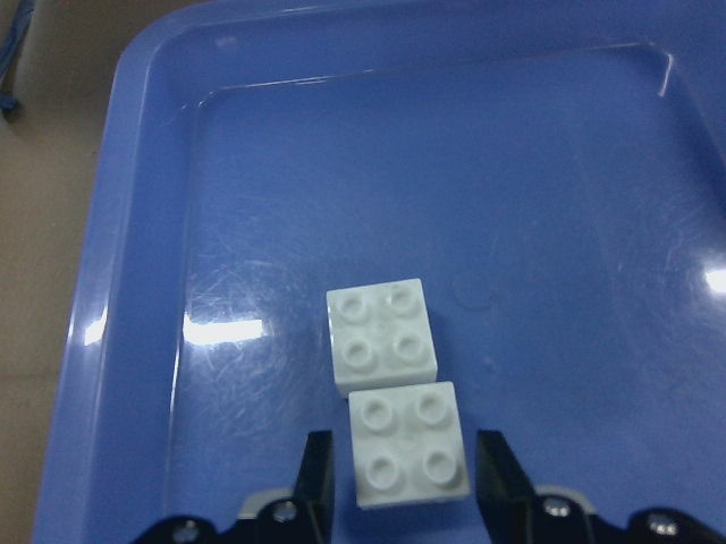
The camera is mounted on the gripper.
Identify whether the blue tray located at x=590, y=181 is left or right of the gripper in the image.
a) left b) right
b
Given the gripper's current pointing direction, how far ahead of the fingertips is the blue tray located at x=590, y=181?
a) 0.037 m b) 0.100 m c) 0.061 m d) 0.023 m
c
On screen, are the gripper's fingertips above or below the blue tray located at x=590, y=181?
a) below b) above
a
